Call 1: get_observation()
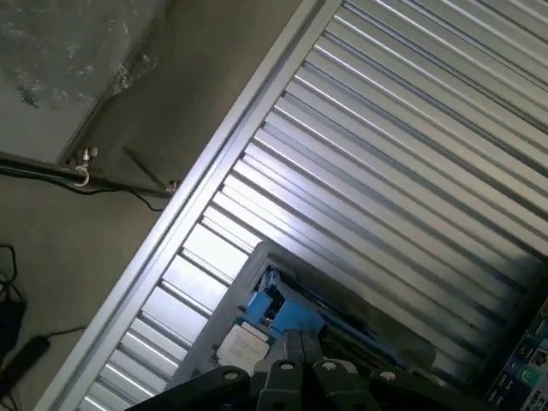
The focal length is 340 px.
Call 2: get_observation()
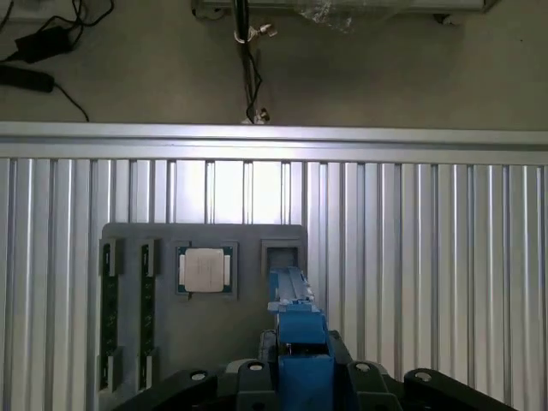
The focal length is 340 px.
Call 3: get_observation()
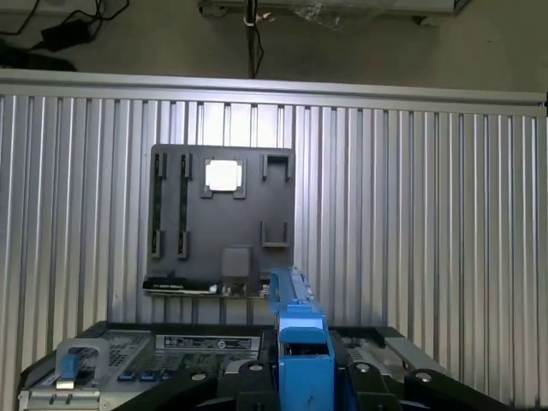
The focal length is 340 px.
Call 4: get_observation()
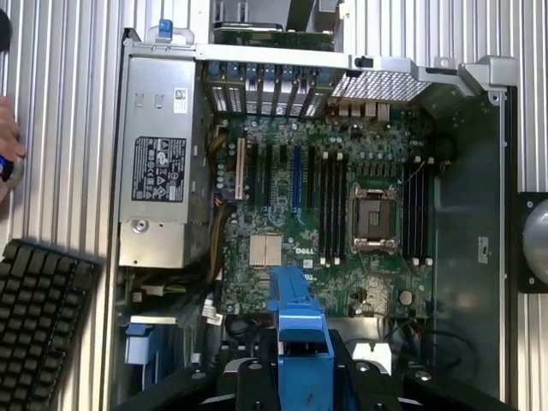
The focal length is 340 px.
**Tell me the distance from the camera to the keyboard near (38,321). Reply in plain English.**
The keyboard near (38,321) lies at roughly 0.447 metres from the camera.

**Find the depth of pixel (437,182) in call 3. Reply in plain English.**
Looking through the camera, pixel (437,182) in call 3 is about 0.511 metres away.

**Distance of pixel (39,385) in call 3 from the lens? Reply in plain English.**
Pixel (39,385) in call 3 appears at a camera distance of 0.308 metres.

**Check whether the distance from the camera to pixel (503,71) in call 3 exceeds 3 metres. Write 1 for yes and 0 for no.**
0

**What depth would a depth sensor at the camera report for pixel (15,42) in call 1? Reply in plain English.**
The depth of pixel (15,42) in call 1 is 0.999 metres.

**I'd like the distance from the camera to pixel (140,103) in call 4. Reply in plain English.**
The depth of pixel (140,103) in call 4 is 0.334 metres.

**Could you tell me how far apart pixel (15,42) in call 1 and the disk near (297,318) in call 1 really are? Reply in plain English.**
distance from pixel (15,42) in call 1 to the disk near (297,318) in call 1 is roughly 1.260 metres

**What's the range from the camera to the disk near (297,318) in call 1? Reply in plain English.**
In camera coordinates, the disk near (297,318) in call 1 has a depth of 0.189 metres.

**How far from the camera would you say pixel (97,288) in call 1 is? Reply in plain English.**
The depth of pixel (97,288) in call 1 is 1.188 metres.

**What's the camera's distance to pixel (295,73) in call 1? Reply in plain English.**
The camera is separated from pixel (295,73) in call 1 by 0.362 metres.

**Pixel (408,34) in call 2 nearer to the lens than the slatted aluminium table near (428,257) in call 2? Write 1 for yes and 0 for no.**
0

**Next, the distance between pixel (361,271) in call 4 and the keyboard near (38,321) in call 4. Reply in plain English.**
The straight-line distance between pixel (361,271) in call 4 and the keyboard near (38,321) in call 4 is 0.449 metres.

